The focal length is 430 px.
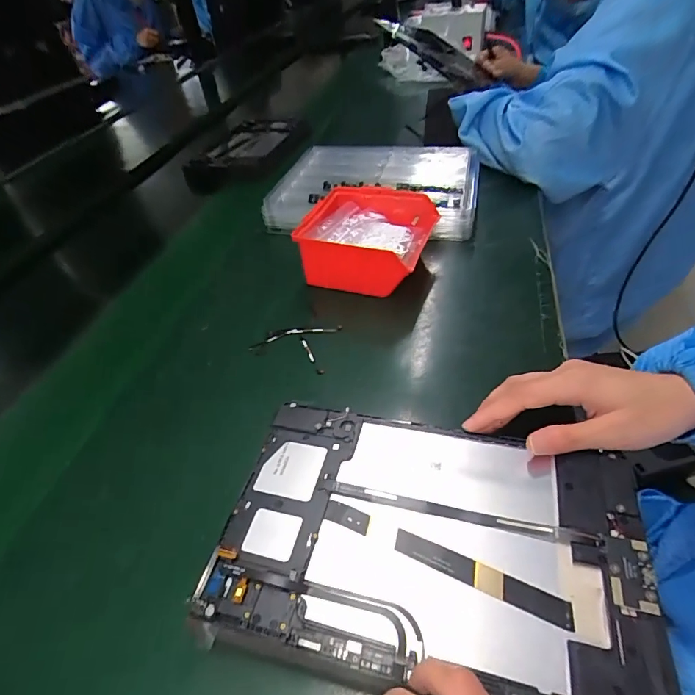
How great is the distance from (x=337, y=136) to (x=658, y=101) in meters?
0.664

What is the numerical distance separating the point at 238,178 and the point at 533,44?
117.4 cm

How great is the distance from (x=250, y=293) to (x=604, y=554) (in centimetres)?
41.0

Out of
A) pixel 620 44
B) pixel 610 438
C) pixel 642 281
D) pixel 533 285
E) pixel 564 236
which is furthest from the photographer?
pixel 642 281

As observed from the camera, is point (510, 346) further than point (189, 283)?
No

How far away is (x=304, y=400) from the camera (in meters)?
0.380

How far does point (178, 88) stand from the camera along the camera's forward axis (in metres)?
1.515

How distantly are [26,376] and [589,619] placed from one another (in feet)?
3.523

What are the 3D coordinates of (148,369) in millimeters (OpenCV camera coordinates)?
(-195, 21, 422)

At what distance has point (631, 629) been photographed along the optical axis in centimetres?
21.6

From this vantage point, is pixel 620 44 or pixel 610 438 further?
pixel 620 44

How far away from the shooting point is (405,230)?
0.500 meters

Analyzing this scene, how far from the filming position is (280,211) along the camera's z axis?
0.582 metres

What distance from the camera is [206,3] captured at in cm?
169.1

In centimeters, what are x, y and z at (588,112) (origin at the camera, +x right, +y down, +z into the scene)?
(31.5, -30.9, 56.6)

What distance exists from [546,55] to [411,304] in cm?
140.9

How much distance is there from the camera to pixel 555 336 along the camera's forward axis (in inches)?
16.07

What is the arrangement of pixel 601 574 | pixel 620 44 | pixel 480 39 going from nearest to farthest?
pixel 601 574, pixel 620 44, pixel 480 39

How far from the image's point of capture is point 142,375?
0.416m

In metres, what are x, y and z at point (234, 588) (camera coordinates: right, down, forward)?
(-0.065, 0.139, 0.248)

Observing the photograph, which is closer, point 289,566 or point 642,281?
point 289,566

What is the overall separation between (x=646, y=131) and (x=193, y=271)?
0.666m

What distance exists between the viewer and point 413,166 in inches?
25.31
